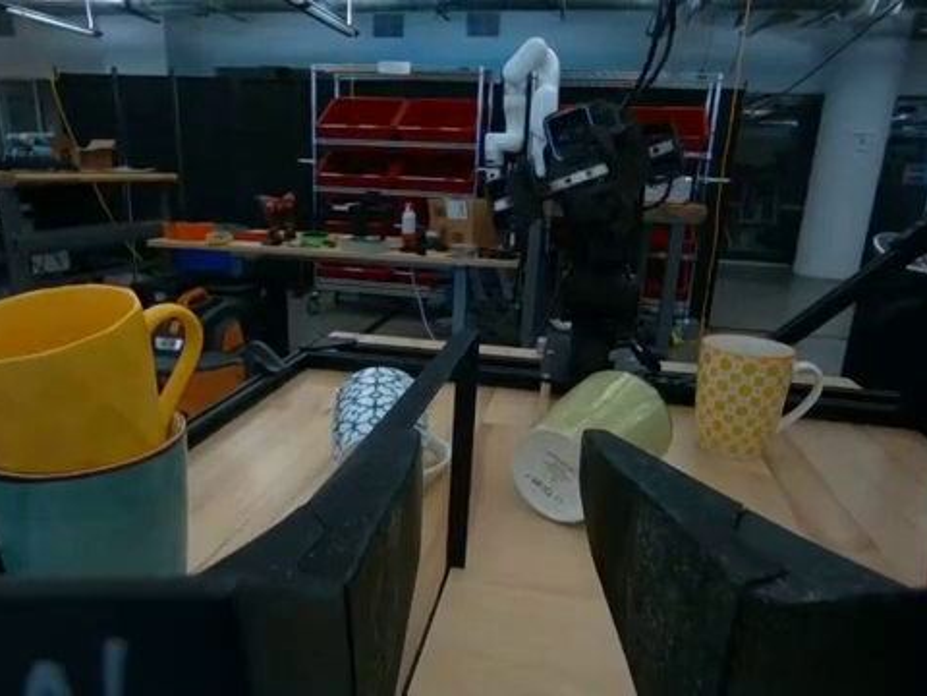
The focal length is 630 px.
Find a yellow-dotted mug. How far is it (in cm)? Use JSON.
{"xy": [750, 366], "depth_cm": 58.2}
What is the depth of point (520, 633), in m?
0.353
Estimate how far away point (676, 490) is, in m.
0.081
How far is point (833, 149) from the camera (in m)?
4.805
